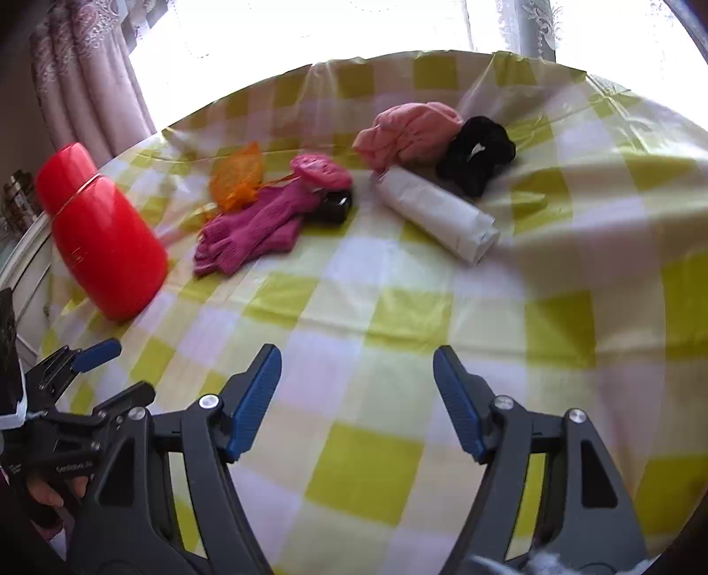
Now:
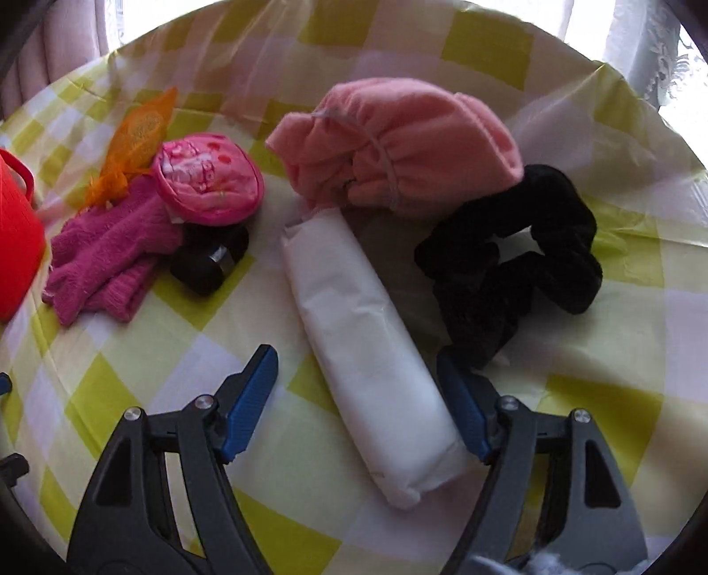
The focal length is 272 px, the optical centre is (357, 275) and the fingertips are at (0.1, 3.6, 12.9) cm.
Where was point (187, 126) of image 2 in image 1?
[281, 160]
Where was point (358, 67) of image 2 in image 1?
[377, 104]
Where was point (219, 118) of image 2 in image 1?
[302, 151]
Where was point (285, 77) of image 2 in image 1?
[337, 120]
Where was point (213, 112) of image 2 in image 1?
[295, 148]
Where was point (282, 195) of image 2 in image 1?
[361, 177]
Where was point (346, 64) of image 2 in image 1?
[369, 105]
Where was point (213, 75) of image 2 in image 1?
[286, 128]
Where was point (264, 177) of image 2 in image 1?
[347, 171]
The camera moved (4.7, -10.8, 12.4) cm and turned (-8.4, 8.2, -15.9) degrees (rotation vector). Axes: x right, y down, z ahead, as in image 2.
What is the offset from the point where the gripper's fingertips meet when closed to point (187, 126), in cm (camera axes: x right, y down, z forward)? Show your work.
Match in image 1: (281, 160)
Lens distortion: too large to triangulate
Depth ≈ 17.7 cm
Right of the camera ≈ -14.9 cm
Down from the camera ≈ -13.0 cm
From the fingertips = (right, down, depth) - fingertips = (-14.9, -13.0, 17.7) - (0.1, 3.6, 12.9) = (-15.0, -16.6, 4.8) cm
Between the fingers? no
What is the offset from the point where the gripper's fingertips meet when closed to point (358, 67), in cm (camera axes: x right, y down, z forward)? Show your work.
Match in image 1: (377, 104)
Lens distortion: too large to triangulate
Depth ≈ 13.8 cm
Right of the camera ≈ 0.0 cm
Down from the camera ≈ -13.5 cm
From the fingertips = (right, down, depth) - fingertips = (0.0, -13.5, 13.8) - (0.1, 3.6, 12.9) = (-0.1, -17.1, 0.9) cm
Between the fingers? no
